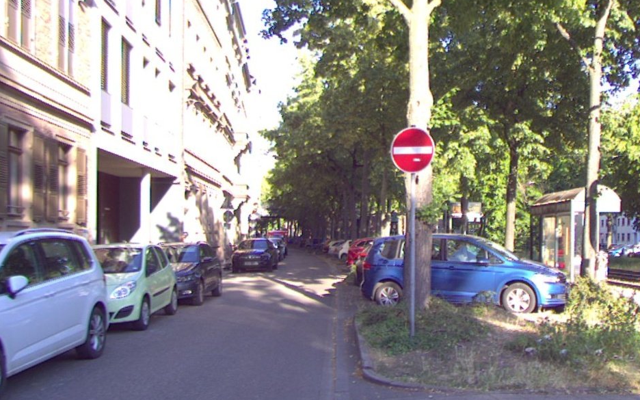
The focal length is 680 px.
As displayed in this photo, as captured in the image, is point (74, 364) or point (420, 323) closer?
point (74, 364)

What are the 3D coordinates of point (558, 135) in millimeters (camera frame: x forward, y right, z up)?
(21132, 7543, 1965)

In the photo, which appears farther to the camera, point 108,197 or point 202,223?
point 202,223

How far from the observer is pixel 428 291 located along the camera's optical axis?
45.9 feet

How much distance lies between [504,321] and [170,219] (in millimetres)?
23071

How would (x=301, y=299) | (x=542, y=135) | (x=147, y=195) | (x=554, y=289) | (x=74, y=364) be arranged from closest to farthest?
(x=74, y=364), (x=554, y=289), (x=301, y=299), (x=542, y=135), (x=147, y=195)

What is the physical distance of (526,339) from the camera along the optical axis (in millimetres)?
8449

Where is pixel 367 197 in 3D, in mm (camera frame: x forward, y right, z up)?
(32663, 2340, 100)

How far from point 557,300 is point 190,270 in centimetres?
814

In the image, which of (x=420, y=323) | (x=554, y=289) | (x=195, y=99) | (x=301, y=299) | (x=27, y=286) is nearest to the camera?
(x=27, y=286)

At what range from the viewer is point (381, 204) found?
77.4ft

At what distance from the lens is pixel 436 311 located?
9.78m

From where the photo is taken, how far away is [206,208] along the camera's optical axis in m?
38.9

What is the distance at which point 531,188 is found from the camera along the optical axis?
60.4 m

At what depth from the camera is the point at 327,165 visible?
4233 cm

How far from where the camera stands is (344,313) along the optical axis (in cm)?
1399

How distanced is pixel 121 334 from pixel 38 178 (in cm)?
704

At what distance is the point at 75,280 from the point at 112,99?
14924 mm

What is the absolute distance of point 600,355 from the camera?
7313 mm

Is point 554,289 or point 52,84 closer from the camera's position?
point 554,289

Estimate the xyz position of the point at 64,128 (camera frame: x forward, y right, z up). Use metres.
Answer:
(18.51, -6.69, 1.78)

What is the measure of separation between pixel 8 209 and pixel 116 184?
15.5m

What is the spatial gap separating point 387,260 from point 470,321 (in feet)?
17.5
